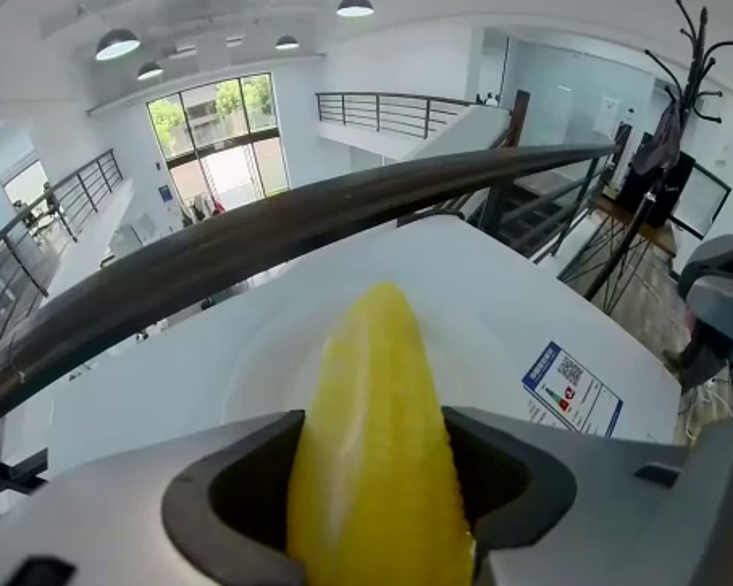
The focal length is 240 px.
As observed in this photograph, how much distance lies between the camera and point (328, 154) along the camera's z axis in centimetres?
717.8

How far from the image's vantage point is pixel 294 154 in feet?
22.034

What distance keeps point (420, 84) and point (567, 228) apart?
4015 mm

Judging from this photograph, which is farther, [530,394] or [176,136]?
[176,136]

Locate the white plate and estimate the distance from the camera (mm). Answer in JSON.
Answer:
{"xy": [263, 359], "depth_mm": 145}

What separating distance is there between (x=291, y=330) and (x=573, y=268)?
245.1 cm

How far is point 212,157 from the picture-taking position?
5.860m

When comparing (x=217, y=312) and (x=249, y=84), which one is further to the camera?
(x=249, y=84)

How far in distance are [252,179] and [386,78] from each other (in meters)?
4.896

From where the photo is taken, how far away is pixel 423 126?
413.9 cm

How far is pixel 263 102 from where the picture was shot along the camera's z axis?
5.607 metres

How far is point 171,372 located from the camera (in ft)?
0.451

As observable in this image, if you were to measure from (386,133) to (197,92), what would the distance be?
203.87 inches

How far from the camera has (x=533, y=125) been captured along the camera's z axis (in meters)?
3.781

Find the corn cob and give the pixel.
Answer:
[372,415]

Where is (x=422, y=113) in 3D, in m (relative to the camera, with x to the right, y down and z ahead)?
(1.047, -3.423, 3.990)

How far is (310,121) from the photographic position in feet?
20.769

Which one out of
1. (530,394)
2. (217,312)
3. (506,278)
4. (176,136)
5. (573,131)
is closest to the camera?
(530,394)

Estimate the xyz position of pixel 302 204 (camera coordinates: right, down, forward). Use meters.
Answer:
(-0.079, -0.110, 0.287)
